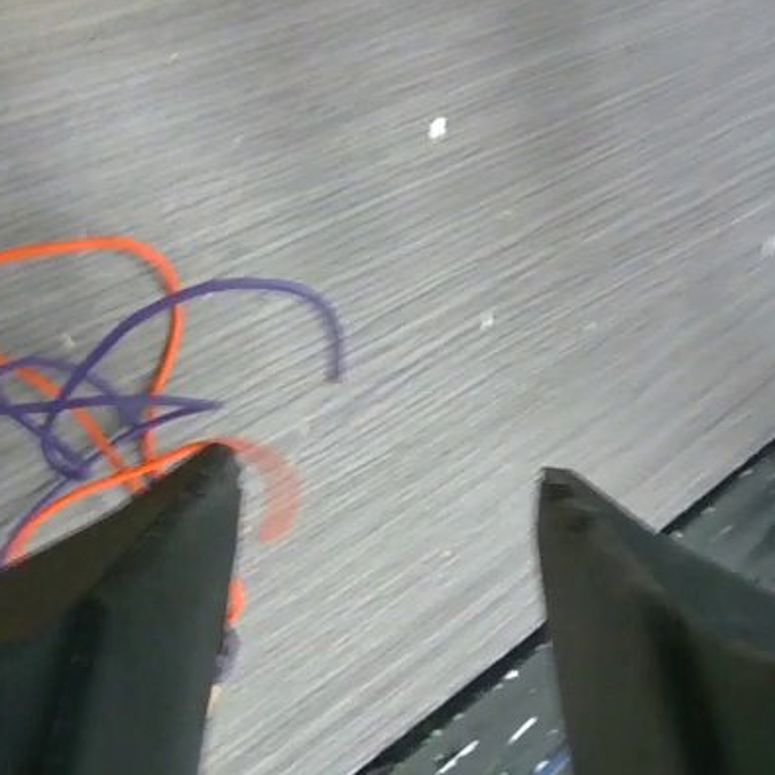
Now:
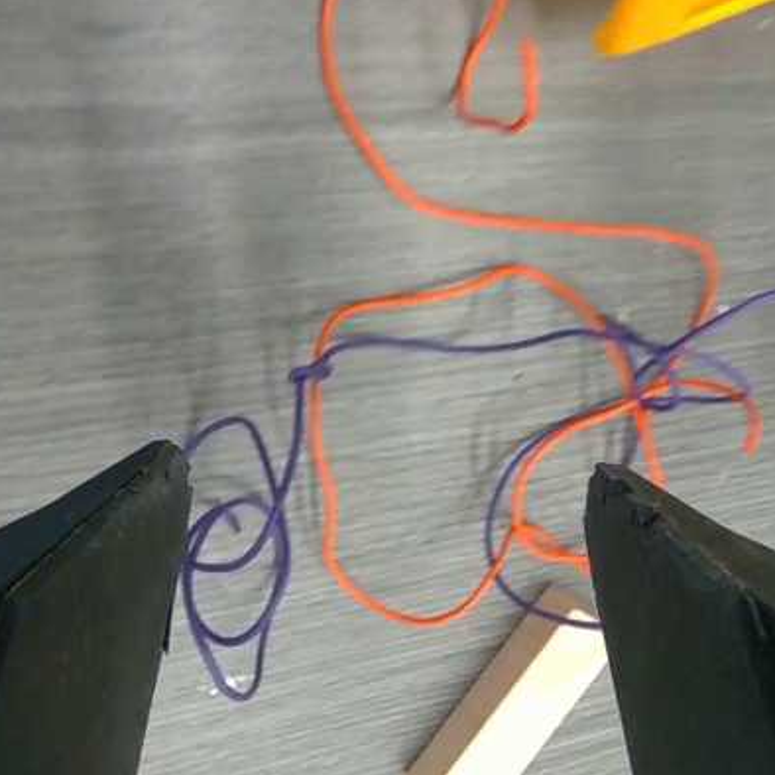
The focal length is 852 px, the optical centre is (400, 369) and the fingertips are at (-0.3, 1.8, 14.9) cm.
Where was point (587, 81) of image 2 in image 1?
out of view
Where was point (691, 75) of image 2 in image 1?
[33, 29]
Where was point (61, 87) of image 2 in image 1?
out of view
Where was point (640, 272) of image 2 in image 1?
[70, 285]
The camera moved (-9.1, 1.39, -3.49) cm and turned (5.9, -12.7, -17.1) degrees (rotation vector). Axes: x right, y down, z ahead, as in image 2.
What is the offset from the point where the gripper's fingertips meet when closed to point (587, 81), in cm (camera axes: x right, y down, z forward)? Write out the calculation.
Match in image 1: out of view, so can't triangulate
Depth by eye ≈ 21.3 cm
Right of the camera = (x - centre x) * depth / focal length = (587 - 400) * 21.3 / 852 = 4.7 cm
Down from the camera = (y - centre y) * depth / focal length = (81 - 369) * 21.3 / 852 = -7.2 cm
From the fingertips = (right, down, depth) - fingertips = (4.7, -7.2, 21.3) - (-0.3, 1.8, 14.9) = (5.0, -9.0, 6.4) cm
Between the fingers? no
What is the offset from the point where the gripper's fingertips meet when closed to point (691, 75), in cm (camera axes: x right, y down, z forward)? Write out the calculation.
Match in image 1: (33, 29)
Lens distortion: small
Without the rotation = (33, 29) rotated by (-5.9, 12.7, 17.1) degrees = (338, 84)
Parallax in x = 338 - 691 = -353 px
Pixels from centre = 338 - 400 = -62 px
Depth = (focal length * move right - pixels from centre * move ahead) / parallax = (852 * (-9.1) - (-62) * (-3.49)) / (-353) = (-7753.2 - 216.38) / (-353) = -7969.58 / (-353) = 22.6 cm
Right of the camera = (x - centre x) * depth / focal length = (691 - 400) * 22.6 / 852 = 7.7 cm
Down from the camera = (y - centre y) * depth / focal length = (75 - 369) * 22.6 / 852 = -7.8 cm
From the fingertips = (right, down, depth) - fingertips = (7.7, -7.8, 22.6) - (-0.3, 1.8, 14.9) = (8.0, -9.6, 7.7) cm
Between the fingers? no
